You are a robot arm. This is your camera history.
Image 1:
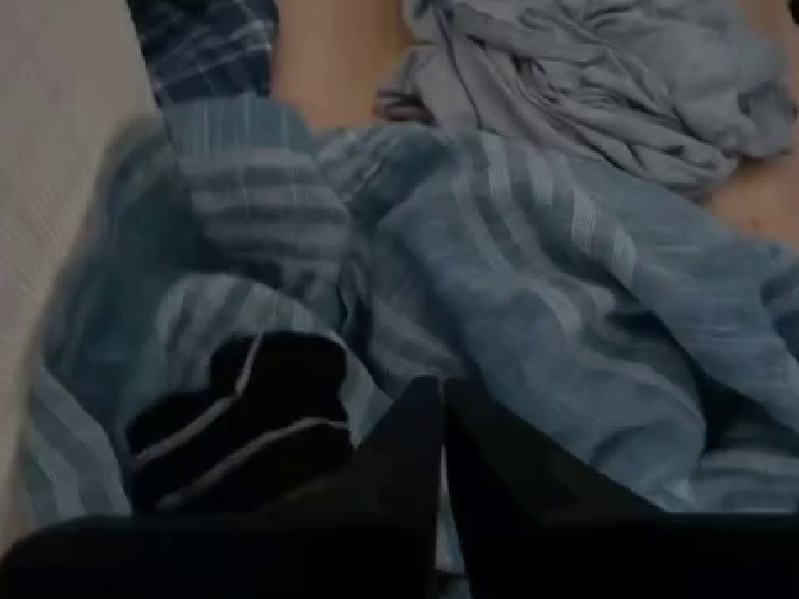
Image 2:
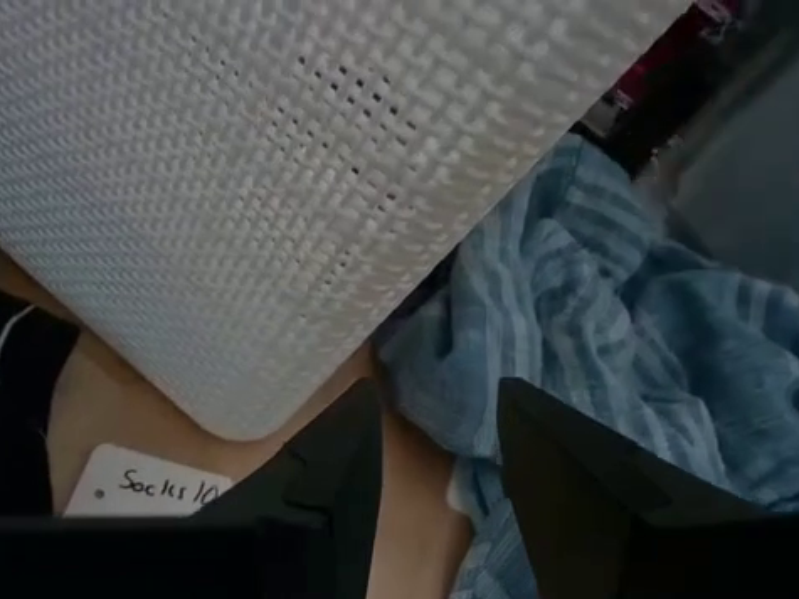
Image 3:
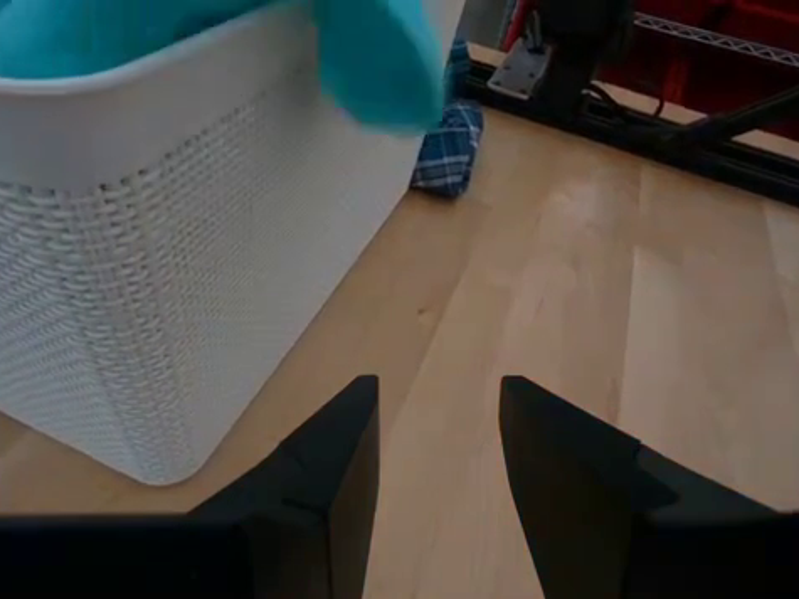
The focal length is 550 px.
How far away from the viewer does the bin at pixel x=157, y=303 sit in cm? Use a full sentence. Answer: Relative to the camera, the bin at pixel x=157, y=303 sits at a depth of 18.1 cm.
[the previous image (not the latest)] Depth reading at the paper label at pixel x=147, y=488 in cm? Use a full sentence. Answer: From where the picture was taken, the paper label at pixel x=147, y=488 is about 18.4 cm away.
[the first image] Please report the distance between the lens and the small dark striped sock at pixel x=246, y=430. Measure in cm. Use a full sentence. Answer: The z-distance from the camera to the small dark striped sock at pixel x=246, y=430 is 19.6 cm.
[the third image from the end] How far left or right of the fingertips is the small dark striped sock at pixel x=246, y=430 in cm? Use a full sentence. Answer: The side-to-side move that centers the gripper on the small dark striped sock at pixel x=246, y=430 is 6.3 cm to the left.
